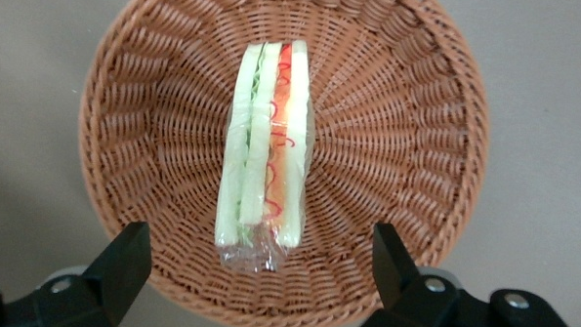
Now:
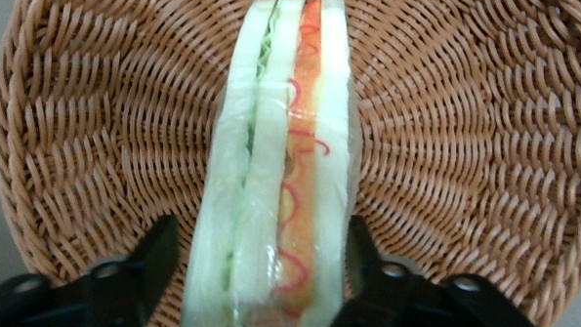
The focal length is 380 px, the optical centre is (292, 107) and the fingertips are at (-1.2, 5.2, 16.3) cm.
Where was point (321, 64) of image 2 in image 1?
[290, 91]
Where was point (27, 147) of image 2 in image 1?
[102, 147]
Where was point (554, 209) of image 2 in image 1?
[449, 179]
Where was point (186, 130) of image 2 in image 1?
[204, 133]
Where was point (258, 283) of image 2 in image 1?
[254, 215]
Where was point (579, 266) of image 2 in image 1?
[461, 214]
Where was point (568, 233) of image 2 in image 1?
[455, 194]
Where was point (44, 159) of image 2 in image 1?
[111, 155]
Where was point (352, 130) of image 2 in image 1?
[309, 131]
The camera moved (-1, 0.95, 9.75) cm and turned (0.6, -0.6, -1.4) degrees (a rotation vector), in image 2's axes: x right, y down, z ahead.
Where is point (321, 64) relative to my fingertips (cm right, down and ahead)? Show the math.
Same point in image 1: (290, 91)
Lens distortion: small
With the camera's turn undone = (290, 91) rotated by (-0.6, 0.6, 1.4) degrees = (294, 95)
Parallax in y = 95 − 64 = 31 px
Pixels from centre = 95 − 107 = -12 px
Depth = (focal length × move down − pixels from centre × move ahead) / parallax = (380 × 0.95 − (-12) × 9.75) / 31 = (361 − (-117)) / 31 = 478 / 31 = 15.4 cm
Right of the camera = (x − centre x) × depth / focal length = (321 − 292) × 15.4 / 380 = 1.2 cm
Down from the camera = (y − centre y) × depth / focal length = (64 − 107) × 15.4 / 380 = -1.7 cm
Offset = (right, down, depth) − fingertips = (1.2, -1.7, 15.4) − (-1.2, 5.2, 16.3) = (2.4, -6.9, -0.9) cm
Would the fingertips close on that exact spot? no
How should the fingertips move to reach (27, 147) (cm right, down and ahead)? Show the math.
Same point in image 1: (102, 147)
Lens distortion: small
With the camera's turn undone = (102, 147) rotated by (-0.6, 0.6, 1.4) degrees = (106, 146)
Parallax in x = 106 − 27 = 79 px
Pixels from centre = 106 − 292 = -186 px
Depth = (focal length × move right − pixels from centre × move ahead) / parallax = (380 × (-1) − (-186) × 9.75) / 79 = (-380 − (-1813.5)) / 79 = 1433.5 / 79 = 18.1 cm
Right of the camera = (x − centre x) × depth / focal length = (27 − 292) × 18.1 / 380 = -12.6 cm
Down from the camera = (y − centre y) × depth / focal length = (147 − 107) × 18.1 / 380 = 1.9 cm
Offset = (right, down, depth) − fingertips = (-12.6, 1.9, 18.1) − (-1.2, 5.2, 16.3) = (-11.4, -3.3, 1.8) cm
Would the fingertips close on that exact spot? no
